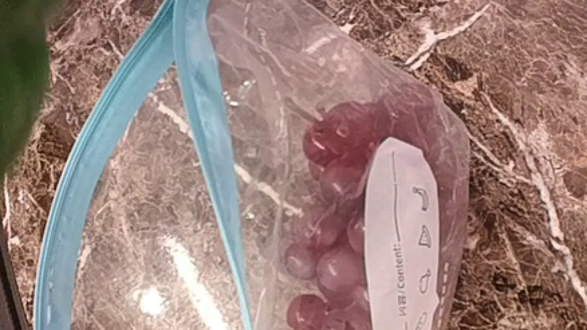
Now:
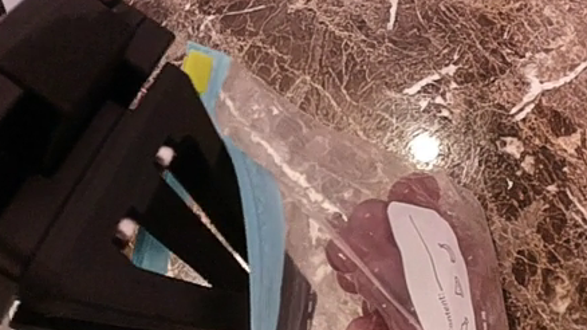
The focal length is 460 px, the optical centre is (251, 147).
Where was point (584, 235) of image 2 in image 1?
[488, 172]
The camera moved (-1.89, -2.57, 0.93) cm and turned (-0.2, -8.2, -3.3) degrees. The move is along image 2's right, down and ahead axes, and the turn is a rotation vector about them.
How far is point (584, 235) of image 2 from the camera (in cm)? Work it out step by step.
Same point in image 1: (488, 172)
Lens distortion: too large to triangulate
Estimated depth ~ 19.7 cm
